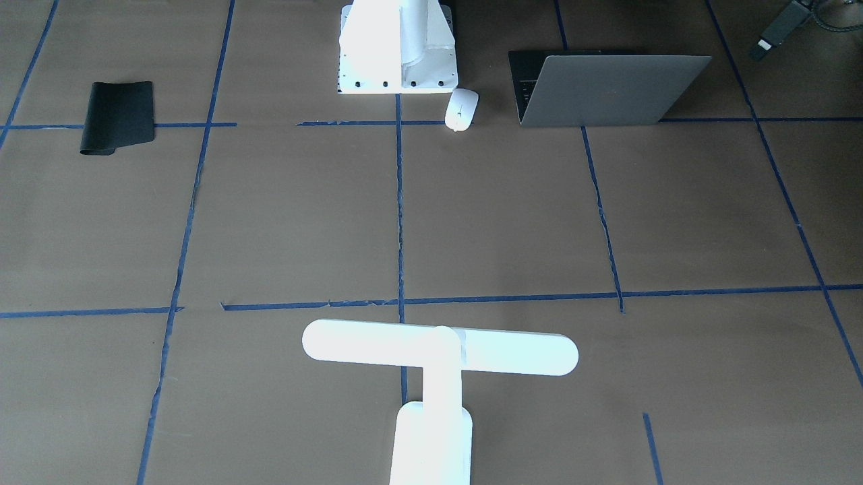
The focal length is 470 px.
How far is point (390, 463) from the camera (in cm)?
71.9
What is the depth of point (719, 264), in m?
0.893
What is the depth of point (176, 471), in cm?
70.9
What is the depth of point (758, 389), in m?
0.803
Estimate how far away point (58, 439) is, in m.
0.722
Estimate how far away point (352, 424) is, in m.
0.749
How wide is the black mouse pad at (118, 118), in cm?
13.5
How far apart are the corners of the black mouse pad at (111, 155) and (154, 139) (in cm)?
8.5
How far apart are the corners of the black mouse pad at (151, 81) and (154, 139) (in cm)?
15.9
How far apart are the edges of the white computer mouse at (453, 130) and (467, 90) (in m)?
0.109
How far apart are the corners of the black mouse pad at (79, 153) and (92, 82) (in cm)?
17.9
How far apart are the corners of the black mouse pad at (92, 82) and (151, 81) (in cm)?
11.6
